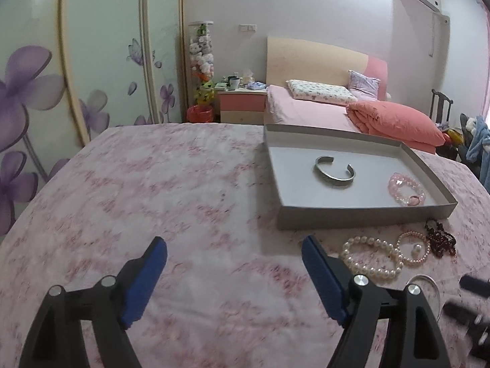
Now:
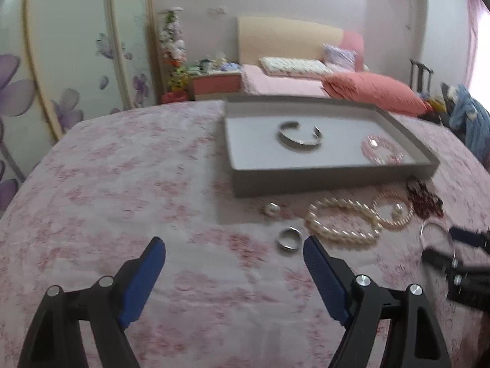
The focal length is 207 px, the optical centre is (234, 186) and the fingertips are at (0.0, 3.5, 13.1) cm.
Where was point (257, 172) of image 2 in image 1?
[301, 208]
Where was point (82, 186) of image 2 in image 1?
[117, 198]
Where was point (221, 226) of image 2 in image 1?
[264, 256]
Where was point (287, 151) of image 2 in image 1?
[323, 186]
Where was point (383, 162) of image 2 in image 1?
[407, 202]
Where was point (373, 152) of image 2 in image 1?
[398, 192]
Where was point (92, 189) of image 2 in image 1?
[128, 204]
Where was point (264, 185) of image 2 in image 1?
[305, 220]
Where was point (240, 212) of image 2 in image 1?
[282, 244]
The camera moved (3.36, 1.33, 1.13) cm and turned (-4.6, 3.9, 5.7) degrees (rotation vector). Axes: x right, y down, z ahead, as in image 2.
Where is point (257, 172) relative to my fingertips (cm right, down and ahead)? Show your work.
In image 1: (301, 208)
Lens distortion: too large to triangulate
Estimated depth ≈ 18.4 cm
Right of the camera = (x − centre x) × depth / focal length = (257 − 234) × 18.4 / 207 = 2.0 cm
Down from the camera = (y − centre y) × depth / focal length = (172 − 186) × 18.4 / 207 = -1.2 cm
Offset = (right, down, depth) − fingertips = (2.0, -1.2, 18.4) − (0.0, 3.5, 13.1) = (2.0, -4.7, 5.3) cm
Between the fingers? no
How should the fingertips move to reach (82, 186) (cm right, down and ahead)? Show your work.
In image 1: (117, 198)
Lens distortion: too large to triangulate
Estimated depth ≈ 22.6 cm
Right of the camera ≈ -20.8 cm
Down from the camera ≈ 0.0 cm
Offset = (right, down, depth) − fingertips = (-20.8, 0.0, 22.6) − (0.0, 3.5, 13.1) = (-20.8, -3.5, 9.5) cm
Between the fingers? no
